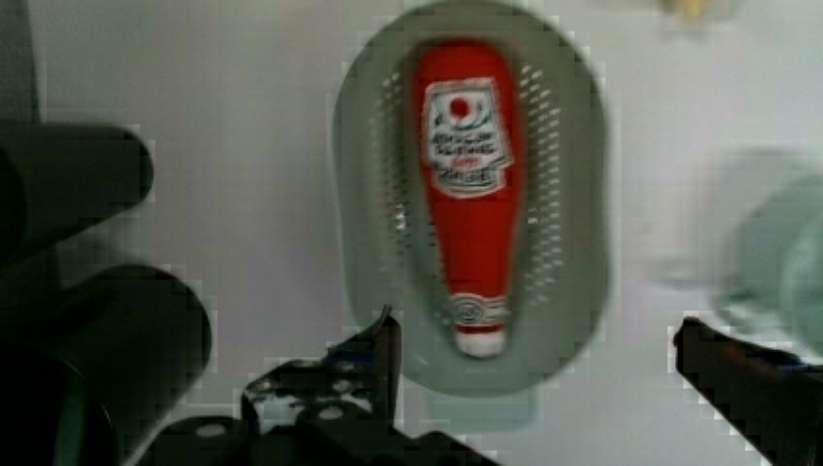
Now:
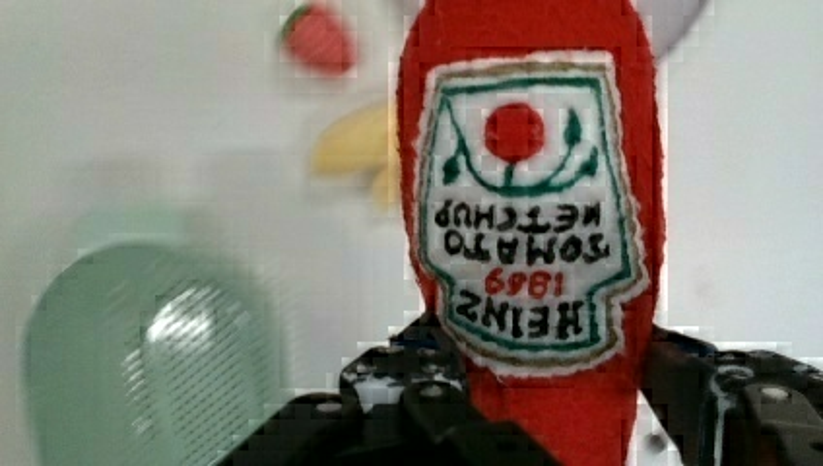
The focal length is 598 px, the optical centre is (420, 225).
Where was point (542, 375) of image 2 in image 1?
moved
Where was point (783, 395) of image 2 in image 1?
on the gripper
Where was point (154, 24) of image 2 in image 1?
out of view
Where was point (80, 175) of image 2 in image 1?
out of view
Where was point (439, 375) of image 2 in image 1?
on the gripper
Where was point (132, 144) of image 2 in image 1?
out of view
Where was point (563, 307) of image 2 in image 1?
moved
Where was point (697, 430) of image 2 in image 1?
on the gripper
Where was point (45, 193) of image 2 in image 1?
out of view
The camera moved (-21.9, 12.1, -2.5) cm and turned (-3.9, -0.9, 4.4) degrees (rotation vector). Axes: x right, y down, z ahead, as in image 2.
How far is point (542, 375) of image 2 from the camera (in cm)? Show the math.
In image 1: it moved, so can't triangulate
Depth by eye ≈ 14.2 cm
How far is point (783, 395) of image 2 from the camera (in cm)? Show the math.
In image 1: it moves with the camera, so can't triangulate
Depth by eye ≈ 11.0 cm
